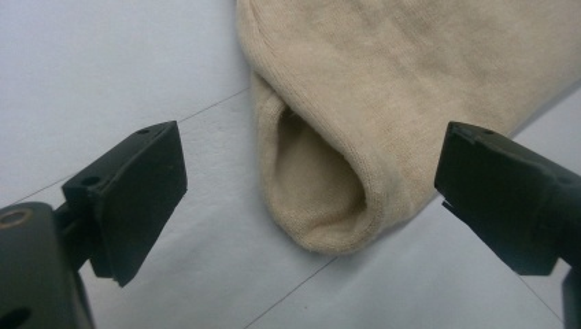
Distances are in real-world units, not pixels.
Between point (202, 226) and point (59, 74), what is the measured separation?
0.391ft

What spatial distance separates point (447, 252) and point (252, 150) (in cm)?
12.0

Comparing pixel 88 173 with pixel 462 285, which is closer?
pixel 88 173

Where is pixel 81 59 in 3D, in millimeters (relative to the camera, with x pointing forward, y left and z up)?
(170, 121, 61)

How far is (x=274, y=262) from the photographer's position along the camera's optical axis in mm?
144

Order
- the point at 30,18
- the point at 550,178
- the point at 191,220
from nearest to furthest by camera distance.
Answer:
the point at 550,178
the point at 191,220
the point at 30,18

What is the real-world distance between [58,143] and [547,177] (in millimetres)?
192

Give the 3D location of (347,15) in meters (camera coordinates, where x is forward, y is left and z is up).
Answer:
(0.196, -0.037, 0.098)

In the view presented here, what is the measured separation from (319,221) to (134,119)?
11.2 cm

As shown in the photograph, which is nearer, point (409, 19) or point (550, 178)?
point (550, 178)

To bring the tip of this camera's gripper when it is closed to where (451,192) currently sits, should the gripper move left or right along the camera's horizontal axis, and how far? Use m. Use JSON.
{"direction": "right", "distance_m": 0.043}

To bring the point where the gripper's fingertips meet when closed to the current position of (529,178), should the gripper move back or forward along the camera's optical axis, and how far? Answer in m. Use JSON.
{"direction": "back", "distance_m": 0.041}

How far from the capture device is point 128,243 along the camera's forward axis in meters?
0.074

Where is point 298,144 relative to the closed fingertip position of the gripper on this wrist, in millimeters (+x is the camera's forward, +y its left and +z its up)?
(52, 1, 6)

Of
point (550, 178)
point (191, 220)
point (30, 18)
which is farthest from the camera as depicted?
point (30, 18)

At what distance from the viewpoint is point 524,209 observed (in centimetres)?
6.8

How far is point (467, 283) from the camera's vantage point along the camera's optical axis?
0.504ft

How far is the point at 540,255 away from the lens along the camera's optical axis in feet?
0.219

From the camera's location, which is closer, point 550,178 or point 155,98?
point 550,178

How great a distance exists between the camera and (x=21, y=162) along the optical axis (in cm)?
14.2

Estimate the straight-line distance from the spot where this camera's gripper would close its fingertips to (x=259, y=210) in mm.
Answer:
58

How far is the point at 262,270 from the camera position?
0.463ft

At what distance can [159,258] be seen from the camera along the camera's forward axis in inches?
5.48

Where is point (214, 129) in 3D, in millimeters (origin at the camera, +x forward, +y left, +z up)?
(168, 43, 20)

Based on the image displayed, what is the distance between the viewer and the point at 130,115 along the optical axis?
16.0 centimetres

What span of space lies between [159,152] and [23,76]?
14.2cm
